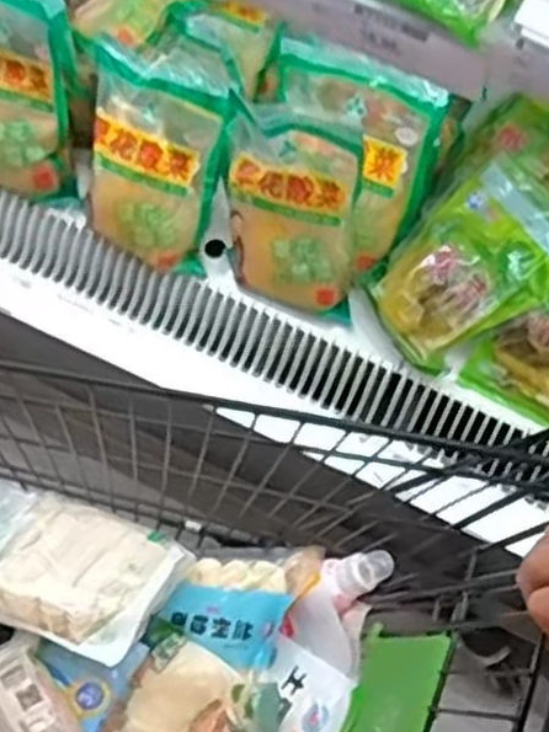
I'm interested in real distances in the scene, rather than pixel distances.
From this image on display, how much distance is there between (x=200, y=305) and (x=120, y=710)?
43.9 cm

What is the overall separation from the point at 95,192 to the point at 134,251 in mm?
72

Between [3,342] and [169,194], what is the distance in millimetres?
308

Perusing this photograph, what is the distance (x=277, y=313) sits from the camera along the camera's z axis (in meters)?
1.061

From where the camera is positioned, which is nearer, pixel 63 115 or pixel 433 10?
pixel 433 10

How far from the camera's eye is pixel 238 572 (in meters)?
0.943

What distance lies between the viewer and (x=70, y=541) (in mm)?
927

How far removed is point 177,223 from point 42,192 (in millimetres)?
178

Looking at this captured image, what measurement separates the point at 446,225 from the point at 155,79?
325 millimetres

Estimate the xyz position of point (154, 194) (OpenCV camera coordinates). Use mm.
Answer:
(-119, -168, 1027)

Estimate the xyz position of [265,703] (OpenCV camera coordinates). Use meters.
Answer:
(-0.009, 0.307, 0.838)

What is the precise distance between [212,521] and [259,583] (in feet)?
0.293

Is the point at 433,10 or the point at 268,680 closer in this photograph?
the point at 433,10

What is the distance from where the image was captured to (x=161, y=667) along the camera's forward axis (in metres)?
0.887

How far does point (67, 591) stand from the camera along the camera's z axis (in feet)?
2.883

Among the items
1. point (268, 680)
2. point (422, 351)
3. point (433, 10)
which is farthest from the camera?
point (422, 351)

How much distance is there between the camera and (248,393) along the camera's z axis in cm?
105.0

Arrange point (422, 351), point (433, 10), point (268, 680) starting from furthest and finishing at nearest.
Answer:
point (422, 351) → point (268, 680) → point (433, 10)

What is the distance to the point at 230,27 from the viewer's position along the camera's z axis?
1097 millimetres

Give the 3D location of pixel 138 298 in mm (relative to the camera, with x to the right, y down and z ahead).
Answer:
(-146, -68, 1093)

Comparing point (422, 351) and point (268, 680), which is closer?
point (268, 680)

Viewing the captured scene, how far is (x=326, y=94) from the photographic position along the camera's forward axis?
1053 millimetres

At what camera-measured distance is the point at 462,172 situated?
1.080 m
